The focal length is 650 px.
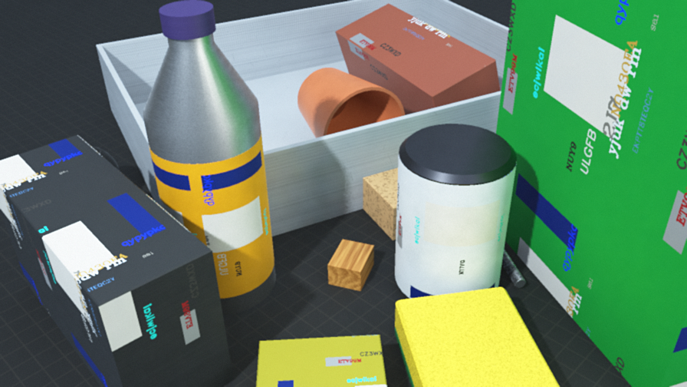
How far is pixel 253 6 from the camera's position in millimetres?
1022

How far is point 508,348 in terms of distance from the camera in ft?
1.242

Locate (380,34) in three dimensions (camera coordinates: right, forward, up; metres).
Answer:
(0.039, 0.690, 0.168)

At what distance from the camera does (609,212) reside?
379 mm

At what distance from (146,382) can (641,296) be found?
277 mm

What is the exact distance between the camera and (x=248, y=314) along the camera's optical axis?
1.469 ft

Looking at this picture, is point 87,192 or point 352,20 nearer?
point 87,192

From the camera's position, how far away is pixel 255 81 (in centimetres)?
77.0

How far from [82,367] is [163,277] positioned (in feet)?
0.421

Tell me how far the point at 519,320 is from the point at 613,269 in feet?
0.206

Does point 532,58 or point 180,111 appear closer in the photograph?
point 180,111

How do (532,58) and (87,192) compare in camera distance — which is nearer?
(87,192)

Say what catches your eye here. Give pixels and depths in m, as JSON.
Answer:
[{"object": "bottle", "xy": [212, 154], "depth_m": 0.380}, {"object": "box", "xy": [114, 269], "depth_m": 0.332}, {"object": "can", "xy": [451, 210], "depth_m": 0.395}]

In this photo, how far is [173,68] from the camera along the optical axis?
14.57 inches

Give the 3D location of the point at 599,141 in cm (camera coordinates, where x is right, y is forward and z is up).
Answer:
(14.8, 37.6, 3.0)

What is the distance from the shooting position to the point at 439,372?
36.5cm

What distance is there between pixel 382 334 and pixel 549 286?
0.411 ft

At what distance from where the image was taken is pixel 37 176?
41.0 cm
